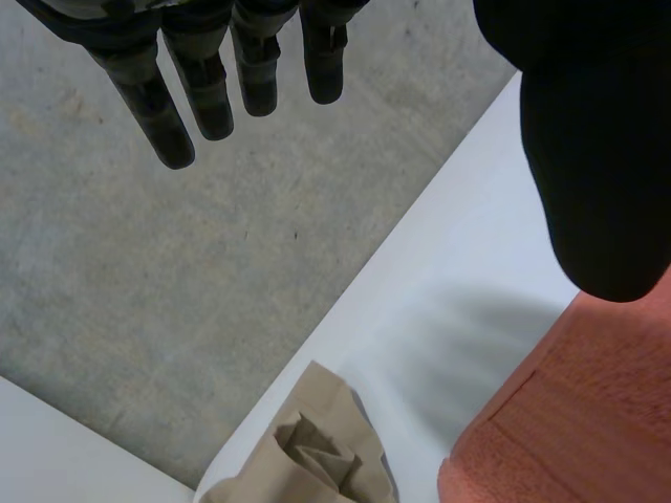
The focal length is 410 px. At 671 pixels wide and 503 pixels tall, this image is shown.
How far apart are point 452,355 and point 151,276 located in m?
0.414

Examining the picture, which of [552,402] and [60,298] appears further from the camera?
[60,298]

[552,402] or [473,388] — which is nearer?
[552,402]

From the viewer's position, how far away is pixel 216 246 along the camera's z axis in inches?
21.11

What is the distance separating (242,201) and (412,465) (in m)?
0.402

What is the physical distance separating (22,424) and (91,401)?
3.00 inches

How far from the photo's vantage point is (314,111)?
1.771 feet

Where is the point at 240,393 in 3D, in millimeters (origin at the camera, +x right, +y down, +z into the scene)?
(-131, 190, 561)

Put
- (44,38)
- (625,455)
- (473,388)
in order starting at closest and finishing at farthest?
(625,455) → (473,388) → (44,38)

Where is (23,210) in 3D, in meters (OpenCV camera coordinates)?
(-0.379, -0.055, 0.494)

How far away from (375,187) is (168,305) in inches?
12.48

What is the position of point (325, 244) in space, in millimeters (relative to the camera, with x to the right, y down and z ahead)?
(-15, -14, 560)

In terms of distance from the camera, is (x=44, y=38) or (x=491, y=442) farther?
(x=44, y=38)

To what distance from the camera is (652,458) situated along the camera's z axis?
127 millimetres

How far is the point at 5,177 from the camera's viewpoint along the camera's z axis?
1.598 ft

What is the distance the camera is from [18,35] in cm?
47.4

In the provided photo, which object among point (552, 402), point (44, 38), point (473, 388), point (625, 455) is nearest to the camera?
point (625, 455)

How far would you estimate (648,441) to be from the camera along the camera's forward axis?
13.0 cm

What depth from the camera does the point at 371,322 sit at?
400 millimetres

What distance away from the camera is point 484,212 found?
348mm

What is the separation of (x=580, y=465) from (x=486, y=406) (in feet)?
0.187

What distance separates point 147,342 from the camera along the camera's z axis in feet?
1.752

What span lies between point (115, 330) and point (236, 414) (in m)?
0.194
